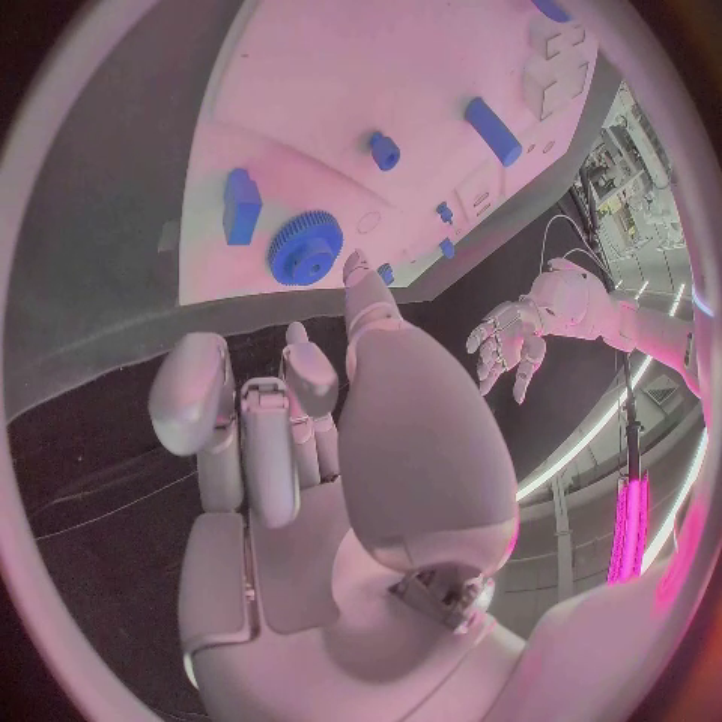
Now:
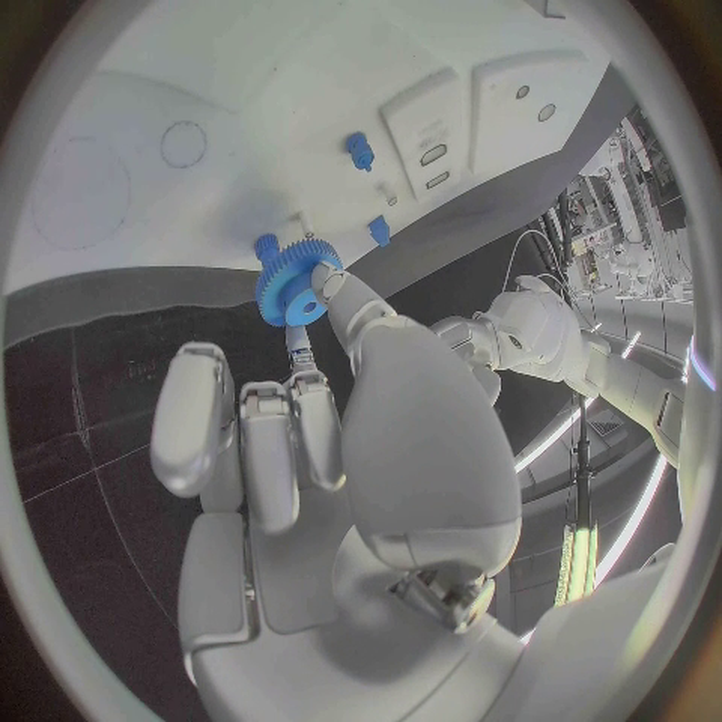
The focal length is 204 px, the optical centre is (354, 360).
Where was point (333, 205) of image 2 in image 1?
[423, 239]
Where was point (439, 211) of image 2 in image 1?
[483, 223]
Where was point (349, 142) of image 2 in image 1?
[439, 208]
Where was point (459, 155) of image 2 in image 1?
[495, 192]
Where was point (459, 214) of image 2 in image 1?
[497, 219]
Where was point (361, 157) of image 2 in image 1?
[445, 215]
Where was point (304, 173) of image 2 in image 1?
[414, 227]
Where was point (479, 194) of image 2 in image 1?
[509, 204]
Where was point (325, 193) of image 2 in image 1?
[421, 234]
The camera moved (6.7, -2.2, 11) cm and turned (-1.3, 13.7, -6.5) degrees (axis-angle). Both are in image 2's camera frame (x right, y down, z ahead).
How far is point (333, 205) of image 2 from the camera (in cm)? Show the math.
In image 1: (423, 239)
Lens distortion: too large to triangulate
Depth ≈ 16.2 cm
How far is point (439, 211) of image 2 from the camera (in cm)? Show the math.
In image 1: (483, 223)
Lens distortion: too large to triangulate
Depth ≈ 24.3 cm
